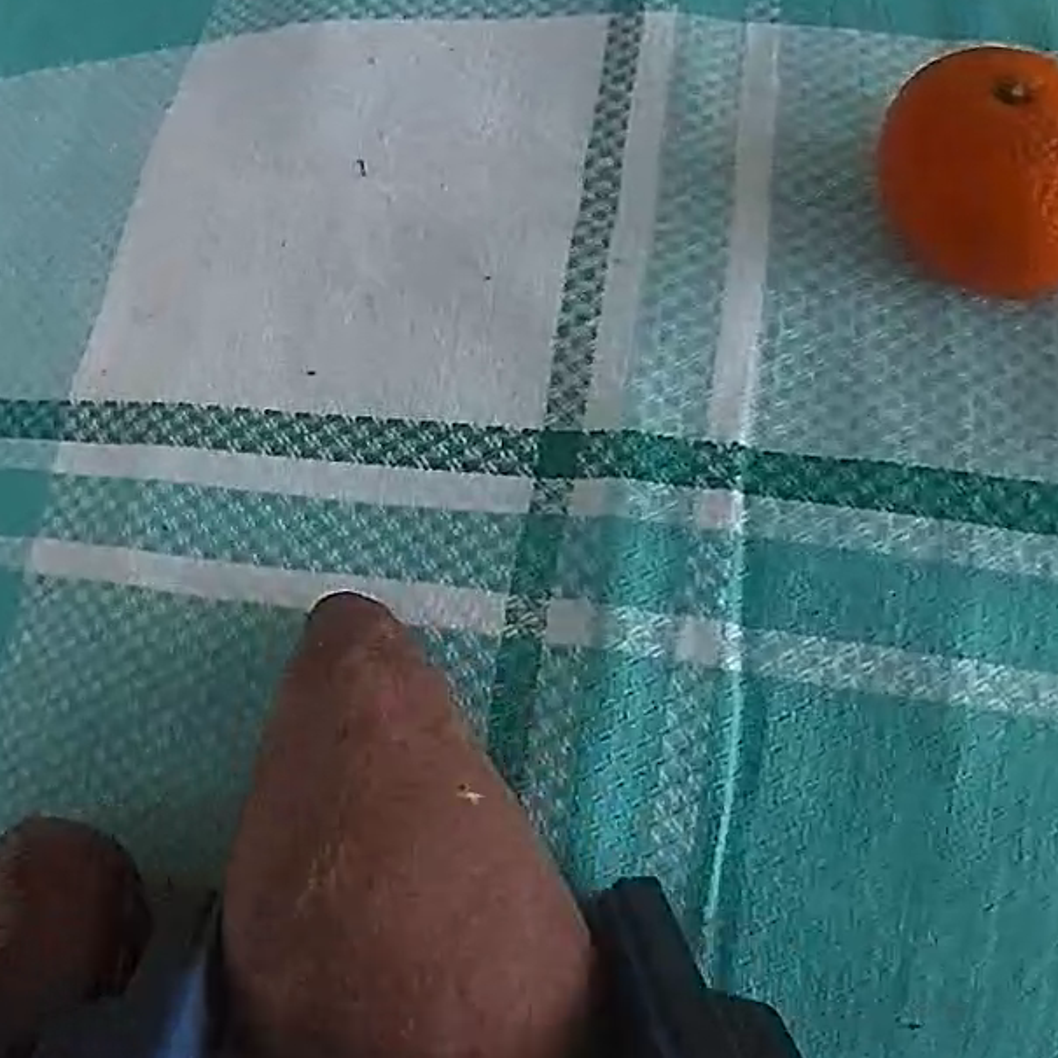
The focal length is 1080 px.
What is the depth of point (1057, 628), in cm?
11.5
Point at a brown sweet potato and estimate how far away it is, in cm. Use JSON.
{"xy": [420, 976], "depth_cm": 9.6}
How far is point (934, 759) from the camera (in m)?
0.117
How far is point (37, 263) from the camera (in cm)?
17.8
